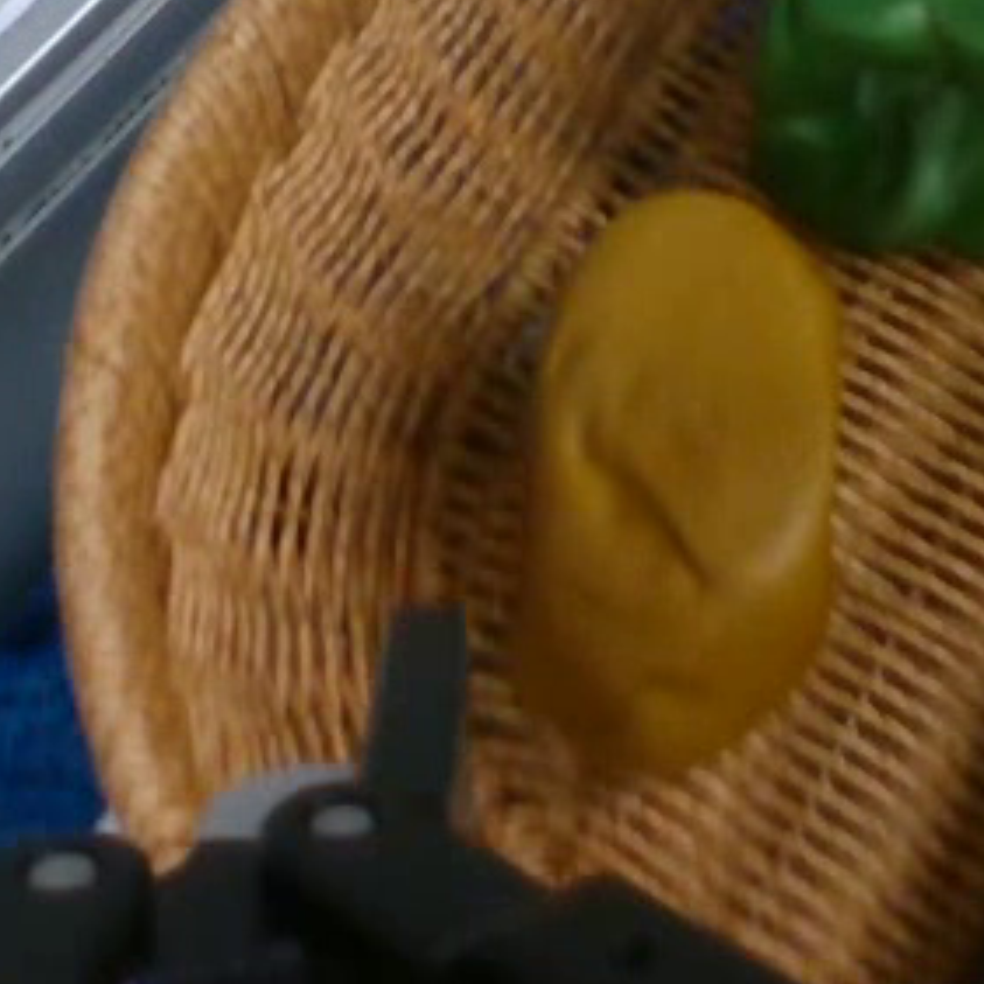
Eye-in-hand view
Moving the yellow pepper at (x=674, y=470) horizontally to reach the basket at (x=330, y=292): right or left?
Left

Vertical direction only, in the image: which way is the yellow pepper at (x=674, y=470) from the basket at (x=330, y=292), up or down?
Down

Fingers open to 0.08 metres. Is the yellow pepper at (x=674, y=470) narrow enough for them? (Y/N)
Y

